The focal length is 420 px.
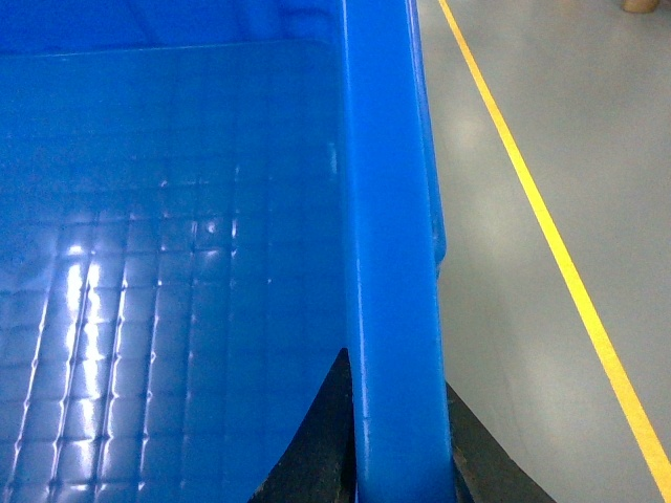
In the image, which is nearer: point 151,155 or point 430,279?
point 430,279

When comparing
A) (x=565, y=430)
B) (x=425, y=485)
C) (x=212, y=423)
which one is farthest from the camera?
(x=565, y=430)

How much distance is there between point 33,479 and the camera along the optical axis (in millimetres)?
213

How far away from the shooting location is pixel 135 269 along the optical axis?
244 mm

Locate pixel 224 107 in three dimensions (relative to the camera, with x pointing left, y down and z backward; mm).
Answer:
(77, -100, -272)

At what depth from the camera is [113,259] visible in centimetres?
24.7

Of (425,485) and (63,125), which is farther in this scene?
(63,125)

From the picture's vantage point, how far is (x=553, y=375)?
122.9cm

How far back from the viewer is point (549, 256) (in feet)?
4.940

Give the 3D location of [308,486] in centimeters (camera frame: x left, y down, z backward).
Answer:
(0.5, 3.3, -6.0)

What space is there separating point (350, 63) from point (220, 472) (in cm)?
20.1

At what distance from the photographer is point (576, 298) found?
1.384m

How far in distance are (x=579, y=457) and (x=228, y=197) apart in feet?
3.957

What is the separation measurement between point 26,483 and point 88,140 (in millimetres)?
199

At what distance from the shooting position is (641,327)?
3.971 feet

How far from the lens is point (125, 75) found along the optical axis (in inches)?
10.99

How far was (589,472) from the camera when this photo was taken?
1.059 m

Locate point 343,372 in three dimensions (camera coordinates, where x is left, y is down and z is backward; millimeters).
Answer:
(0, 21, -79)

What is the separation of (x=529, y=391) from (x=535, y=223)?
68.6 centimetres

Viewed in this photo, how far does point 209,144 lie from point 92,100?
0.087m

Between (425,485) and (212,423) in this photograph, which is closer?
(425,485)

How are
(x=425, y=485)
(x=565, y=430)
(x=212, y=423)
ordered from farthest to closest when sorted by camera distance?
(x=565, y=430)
(x=212, y=423)
(x=425, y=485)

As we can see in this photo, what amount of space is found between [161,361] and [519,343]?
1.275m
